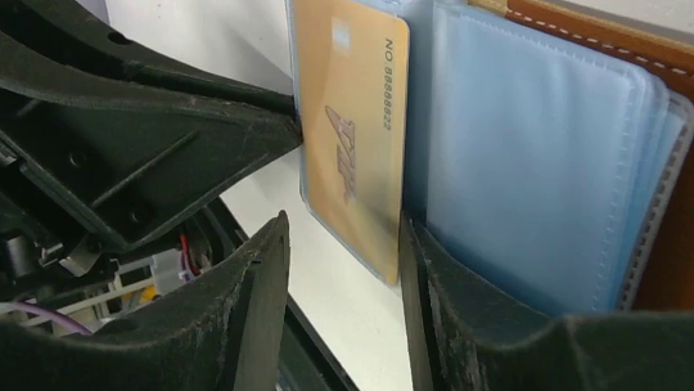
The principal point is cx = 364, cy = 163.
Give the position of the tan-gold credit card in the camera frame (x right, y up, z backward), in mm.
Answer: -3, 31, -132
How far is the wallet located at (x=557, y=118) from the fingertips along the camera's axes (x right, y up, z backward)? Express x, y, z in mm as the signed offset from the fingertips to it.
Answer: 39, 27, 63
